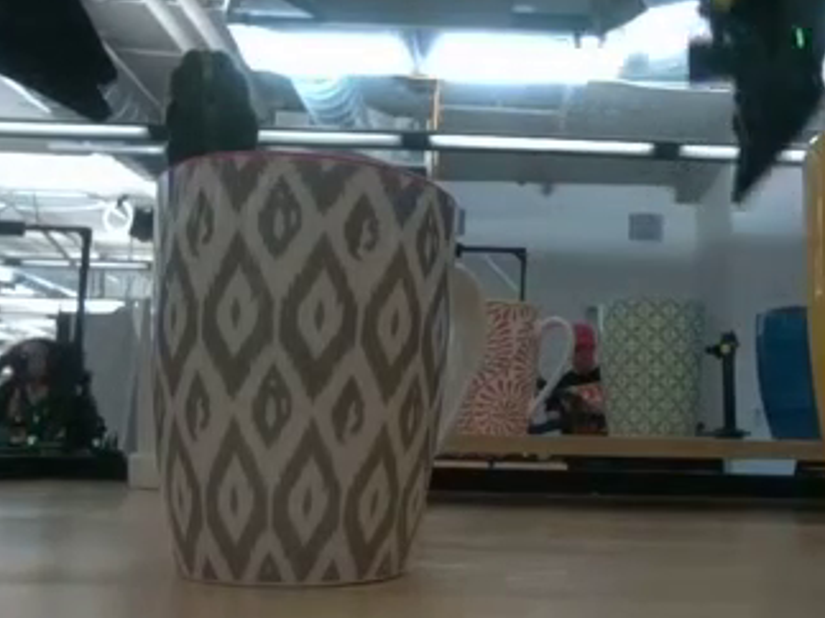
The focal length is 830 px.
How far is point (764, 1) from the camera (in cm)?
71.3
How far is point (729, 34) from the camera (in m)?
0.664
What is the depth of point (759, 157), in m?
0.683
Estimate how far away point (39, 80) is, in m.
0.474
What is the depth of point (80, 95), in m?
0.480
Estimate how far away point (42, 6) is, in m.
0.421
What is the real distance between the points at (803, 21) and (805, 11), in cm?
0.8
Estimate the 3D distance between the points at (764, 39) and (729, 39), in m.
0.033
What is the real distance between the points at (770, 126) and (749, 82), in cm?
7.3
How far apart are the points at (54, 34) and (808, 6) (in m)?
0.540
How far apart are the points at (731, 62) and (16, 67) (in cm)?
51.4
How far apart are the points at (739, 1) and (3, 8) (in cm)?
56.4
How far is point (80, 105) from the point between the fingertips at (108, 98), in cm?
2.7
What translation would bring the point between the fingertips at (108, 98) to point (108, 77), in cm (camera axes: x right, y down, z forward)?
1.1, -0.3, -2.4
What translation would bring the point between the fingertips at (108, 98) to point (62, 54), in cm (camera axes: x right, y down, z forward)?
-0.7, -1.1, -3.5
